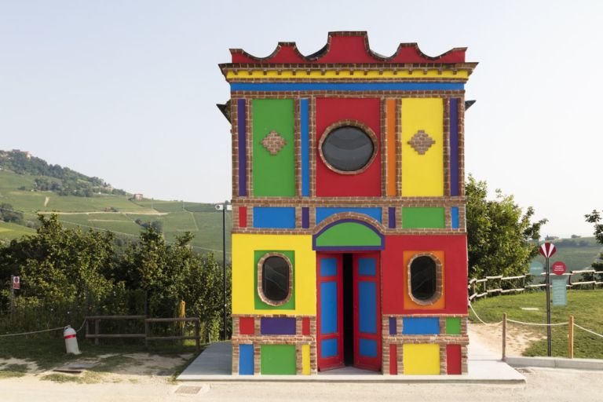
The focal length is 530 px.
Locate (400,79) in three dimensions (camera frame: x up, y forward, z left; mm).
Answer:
(2853, 12422, -2317)

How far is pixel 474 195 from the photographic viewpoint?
3155cm

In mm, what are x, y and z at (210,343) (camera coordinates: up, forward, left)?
(-4376, 16219, 2785)

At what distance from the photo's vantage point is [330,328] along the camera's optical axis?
12797 millimetres

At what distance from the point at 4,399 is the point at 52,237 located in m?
27.6

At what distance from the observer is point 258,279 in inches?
483

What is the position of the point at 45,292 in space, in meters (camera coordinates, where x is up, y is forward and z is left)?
(-5.24, 30.23, 14.67)

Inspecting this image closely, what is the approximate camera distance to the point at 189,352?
1485 centimetres

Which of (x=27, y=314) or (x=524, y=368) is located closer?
(x=524, y=368)

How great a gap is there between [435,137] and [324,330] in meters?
5.32

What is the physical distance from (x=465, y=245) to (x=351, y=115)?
4041 millimetres

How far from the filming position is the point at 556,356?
13.9m

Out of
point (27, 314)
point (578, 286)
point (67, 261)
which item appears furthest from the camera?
point (67, 261)

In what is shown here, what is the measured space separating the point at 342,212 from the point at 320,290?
1966 mm

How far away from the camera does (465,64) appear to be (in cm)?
1223

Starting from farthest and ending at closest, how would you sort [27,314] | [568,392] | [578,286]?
[578,286] > [27,314] > [568,392]

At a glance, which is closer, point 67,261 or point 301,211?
point 301,211

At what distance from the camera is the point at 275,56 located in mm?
12305

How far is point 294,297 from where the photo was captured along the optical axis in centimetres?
1226

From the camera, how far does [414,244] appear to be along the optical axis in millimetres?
12367

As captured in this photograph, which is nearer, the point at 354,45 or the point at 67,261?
the point at 354,45

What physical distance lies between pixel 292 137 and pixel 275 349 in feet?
16.3

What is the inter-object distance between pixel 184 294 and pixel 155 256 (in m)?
3.48
